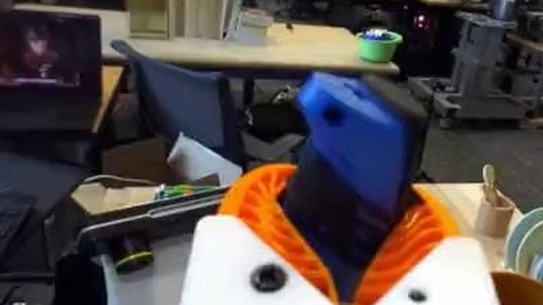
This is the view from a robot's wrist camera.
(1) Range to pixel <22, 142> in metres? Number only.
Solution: 1.29
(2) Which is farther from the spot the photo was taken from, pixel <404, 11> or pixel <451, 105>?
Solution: pixel <404, 11>
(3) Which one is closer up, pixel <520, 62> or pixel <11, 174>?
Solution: pixel <11, 174>
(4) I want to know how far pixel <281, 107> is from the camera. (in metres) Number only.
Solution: 3.06
